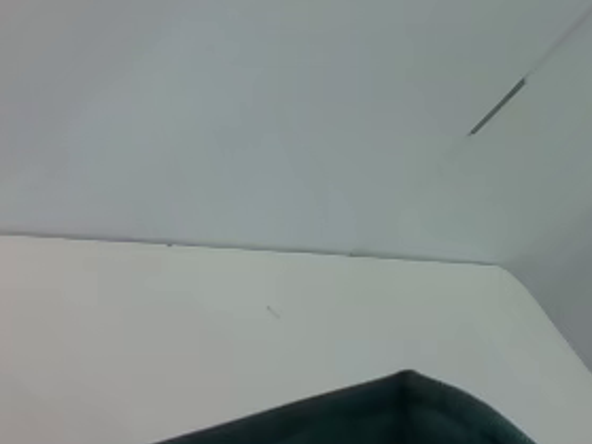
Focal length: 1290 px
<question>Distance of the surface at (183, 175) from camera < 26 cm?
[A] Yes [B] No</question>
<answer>[B] No</answer>
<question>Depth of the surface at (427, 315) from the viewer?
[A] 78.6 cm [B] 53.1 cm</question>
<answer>[A] 78.6 cm</answer>
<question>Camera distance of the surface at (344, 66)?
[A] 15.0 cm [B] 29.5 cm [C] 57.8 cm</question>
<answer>[C] 57.8 cm</answer>
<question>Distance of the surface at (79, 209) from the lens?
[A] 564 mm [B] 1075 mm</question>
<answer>[A] 564 mm</answer>
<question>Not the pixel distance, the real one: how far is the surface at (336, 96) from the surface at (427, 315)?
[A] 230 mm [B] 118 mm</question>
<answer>[A] 230 mm</answer>
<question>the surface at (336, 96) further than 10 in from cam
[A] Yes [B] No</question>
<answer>[A] Yes</answer>
